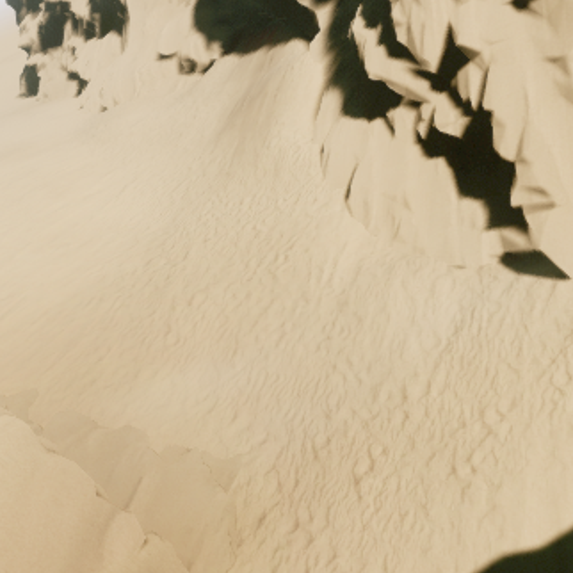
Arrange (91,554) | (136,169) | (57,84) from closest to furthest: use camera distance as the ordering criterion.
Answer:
(91,554) → (136,169) → (57,84)

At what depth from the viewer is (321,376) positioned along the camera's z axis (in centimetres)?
1376

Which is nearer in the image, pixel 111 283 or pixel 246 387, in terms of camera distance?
pixel 246 387

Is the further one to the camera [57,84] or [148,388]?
[57,84]

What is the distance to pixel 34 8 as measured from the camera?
191 feet

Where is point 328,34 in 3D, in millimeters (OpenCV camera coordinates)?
(1818, -10842, 23482)

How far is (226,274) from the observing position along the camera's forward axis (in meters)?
17.7

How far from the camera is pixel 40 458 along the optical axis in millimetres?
10093

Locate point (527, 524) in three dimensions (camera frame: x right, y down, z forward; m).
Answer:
(4.07, 3.94, 9.74)

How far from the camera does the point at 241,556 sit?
11.7 metres

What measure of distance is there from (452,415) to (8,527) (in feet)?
26.3

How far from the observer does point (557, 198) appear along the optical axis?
11.8 meters

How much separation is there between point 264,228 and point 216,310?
3.40 metres

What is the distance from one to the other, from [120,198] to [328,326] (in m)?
14.6

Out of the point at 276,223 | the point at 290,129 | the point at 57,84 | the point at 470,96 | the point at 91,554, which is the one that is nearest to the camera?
the point at 91,554

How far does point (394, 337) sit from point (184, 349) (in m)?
6.10

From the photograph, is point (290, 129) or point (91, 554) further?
point (290, 129)

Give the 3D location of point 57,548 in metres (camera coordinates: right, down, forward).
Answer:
(-3.61, 4.12, 9.68)

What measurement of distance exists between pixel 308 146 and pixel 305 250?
17.6ft

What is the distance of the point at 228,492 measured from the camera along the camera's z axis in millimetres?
12762

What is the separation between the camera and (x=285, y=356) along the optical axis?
578 inches

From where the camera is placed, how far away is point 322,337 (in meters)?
14.5

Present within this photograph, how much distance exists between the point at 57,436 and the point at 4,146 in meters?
29.1
